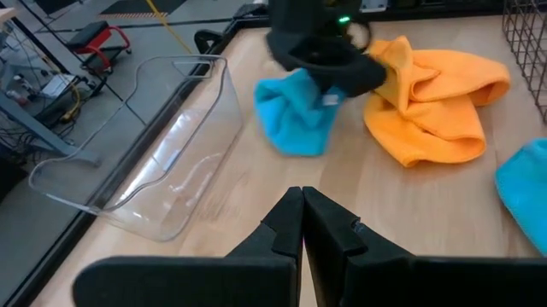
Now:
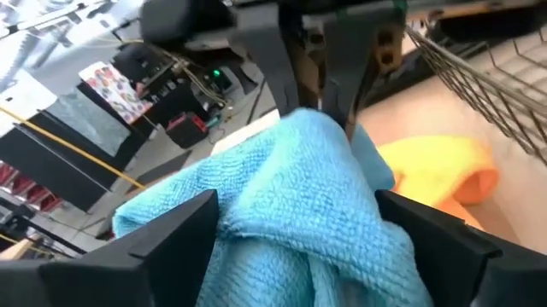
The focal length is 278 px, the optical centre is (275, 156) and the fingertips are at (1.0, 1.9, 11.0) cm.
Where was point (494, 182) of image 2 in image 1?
[500, 95]
